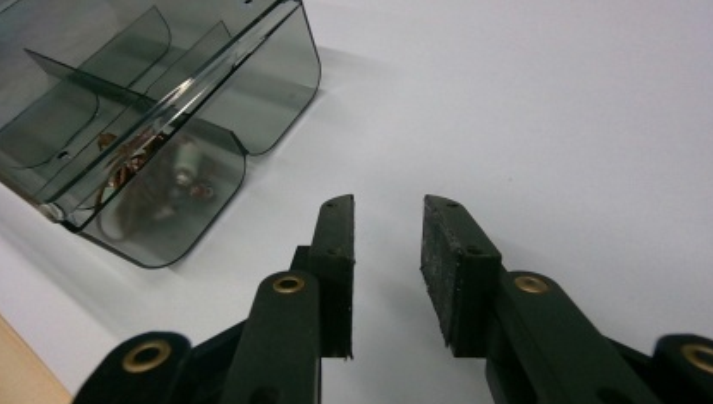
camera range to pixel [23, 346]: 0.150 metres
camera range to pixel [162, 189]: 0.132 metres
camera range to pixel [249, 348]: 0.054 metres
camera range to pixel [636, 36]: 0.170 metres
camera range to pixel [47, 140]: 0.200 metres
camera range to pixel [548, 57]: 0.174 metres
